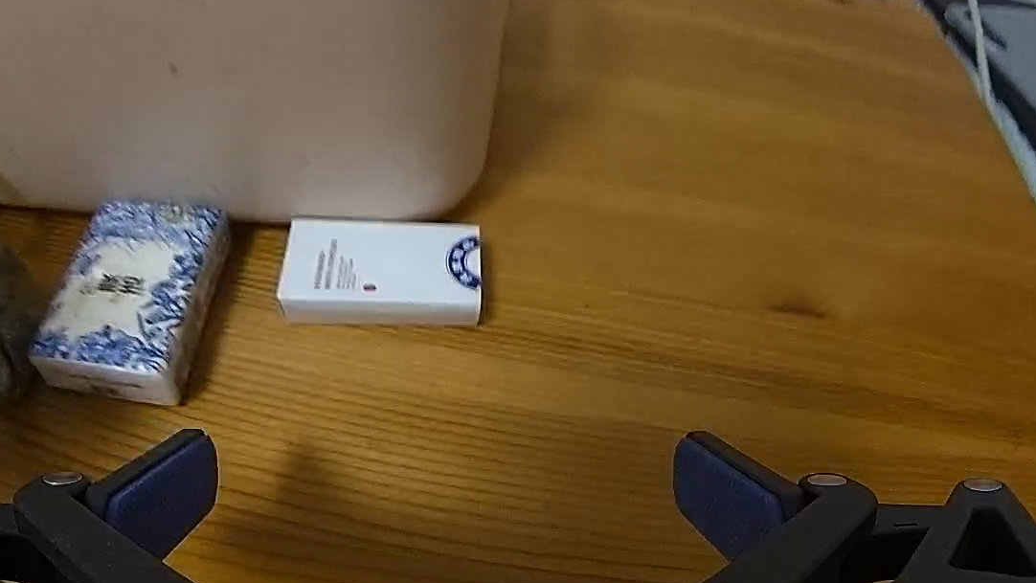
If arms enter from the left and right edges of the photo and the nearer arm always does the grasp, should the left arm take the blue-and-white patterned tissue pack? yes
Pushed sideways the short way to the frame's border, which border does the blue-and-white patterned tissue pack hit, right or left? left
